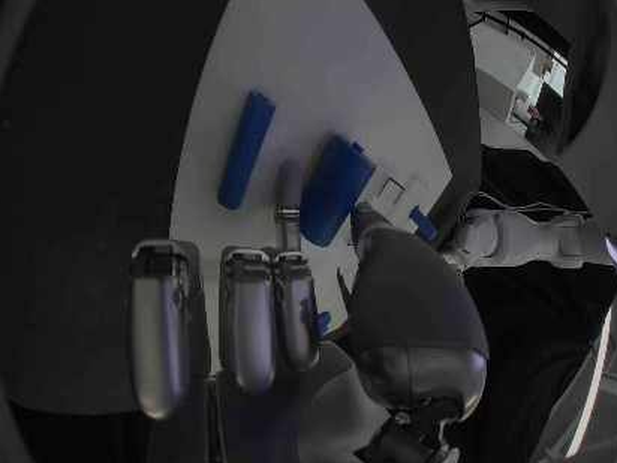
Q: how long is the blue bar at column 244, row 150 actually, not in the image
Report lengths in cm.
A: ~5.1 centimeters.
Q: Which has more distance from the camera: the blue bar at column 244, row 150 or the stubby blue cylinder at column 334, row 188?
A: The stubby blue cylinder.
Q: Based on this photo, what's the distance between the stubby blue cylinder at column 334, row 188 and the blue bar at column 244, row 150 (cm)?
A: ~5.9 centimeters.
